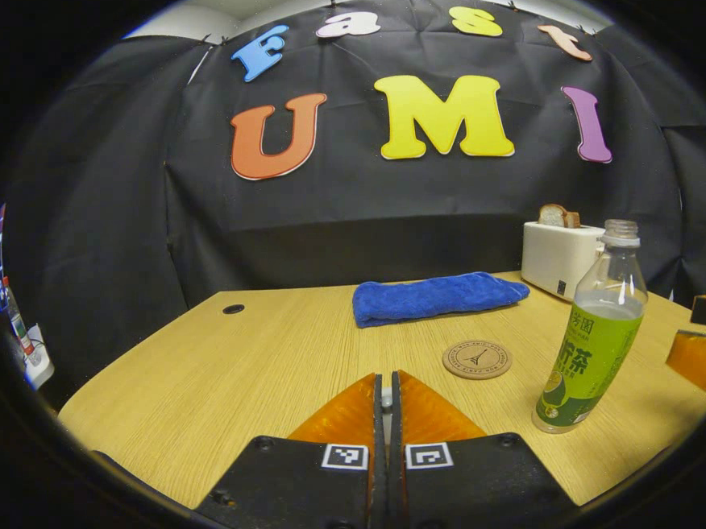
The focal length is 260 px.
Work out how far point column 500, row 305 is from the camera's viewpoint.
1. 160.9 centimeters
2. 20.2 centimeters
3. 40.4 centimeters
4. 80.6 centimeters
3. 40.4 centimeters

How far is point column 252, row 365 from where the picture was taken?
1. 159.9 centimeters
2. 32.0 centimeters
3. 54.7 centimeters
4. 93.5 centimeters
2. 32.0 centimeters

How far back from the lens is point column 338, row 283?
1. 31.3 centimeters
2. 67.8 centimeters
2. 67.8 centimeters

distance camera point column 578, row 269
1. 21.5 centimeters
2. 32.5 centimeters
2. 32.5 centimeters

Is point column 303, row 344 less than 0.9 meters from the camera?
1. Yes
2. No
1. Yes

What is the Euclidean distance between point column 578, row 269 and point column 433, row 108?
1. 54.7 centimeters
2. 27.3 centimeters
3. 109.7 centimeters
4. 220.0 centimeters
1. 54.7 centimeters

